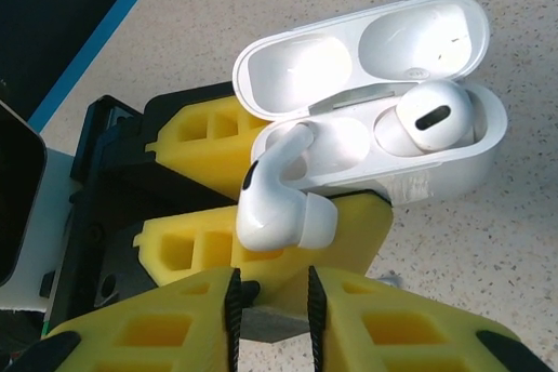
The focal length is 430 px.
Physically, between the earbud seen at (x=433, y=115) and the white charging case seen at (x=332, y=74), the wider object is the white charging case.
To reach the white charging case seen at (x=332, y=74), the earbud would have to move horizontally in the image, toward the left.
